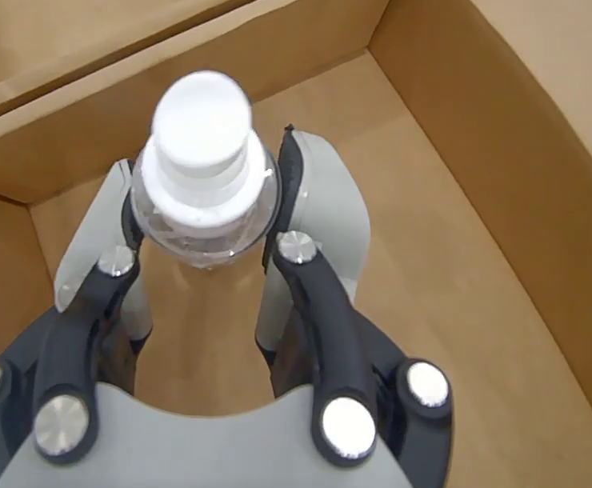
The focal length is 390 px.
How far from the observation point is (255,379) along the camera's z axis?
0.605 feet

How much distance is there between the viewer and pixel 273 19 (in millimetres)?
134

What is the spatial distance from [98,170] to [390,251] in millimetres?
148

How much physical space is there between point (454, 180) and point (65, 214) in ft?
0.642

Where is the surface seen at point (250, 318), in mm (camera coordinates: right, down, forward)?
(-22, 33, 186)

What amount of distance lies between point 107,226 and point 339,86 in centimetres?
14.9

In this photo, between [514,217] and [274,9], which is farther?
[514,217]

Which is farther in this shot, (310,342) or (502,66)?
(502,66)

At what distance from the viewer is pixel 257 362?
0.185 m

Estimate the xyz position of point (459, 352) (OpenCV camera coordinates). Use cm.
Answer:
(7.2, 4.7, 19.7)

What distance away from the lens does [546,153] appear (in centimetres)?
15.2

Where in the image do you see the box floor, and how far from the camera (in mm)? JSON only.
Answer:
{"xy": [482, 274], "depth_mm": 200}

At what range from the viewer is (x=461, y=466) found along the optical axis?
19.3 centimetres

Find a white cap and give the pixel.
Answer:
(202, 134)

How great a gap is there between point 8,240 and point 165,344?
3.29 inches

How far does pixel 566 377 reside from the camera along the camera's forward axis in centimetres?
20.2

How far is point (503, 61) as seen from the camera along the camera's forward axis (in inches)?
5.63

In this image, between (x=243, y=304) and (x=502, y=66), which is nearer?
(x=502, y=66)

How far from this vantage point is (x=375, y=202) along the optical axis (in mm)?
196
